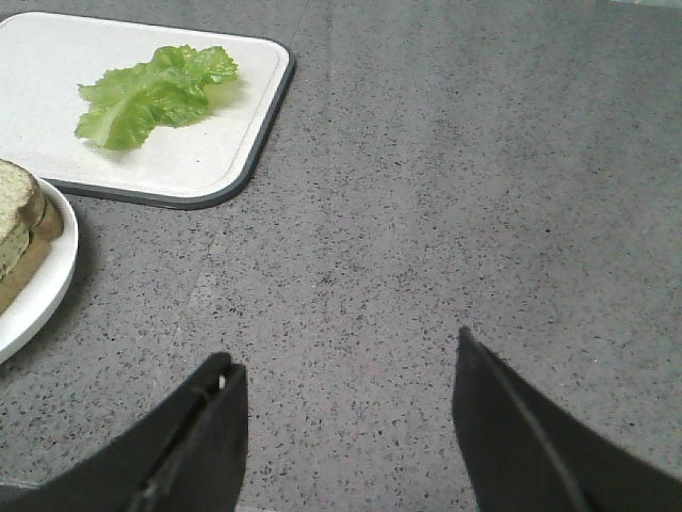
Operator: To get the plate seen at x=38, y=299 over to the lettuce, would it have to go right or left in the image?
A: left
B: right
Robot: B: right
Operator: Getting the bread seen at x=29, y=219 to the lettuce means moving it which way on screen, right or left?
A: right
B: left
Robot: A: right
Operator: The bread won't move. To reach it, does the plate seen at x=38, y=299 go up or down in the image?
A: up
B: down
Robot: A: up
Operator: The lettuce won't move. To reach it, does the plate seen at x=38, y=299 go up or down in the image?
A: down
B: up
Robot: B: up
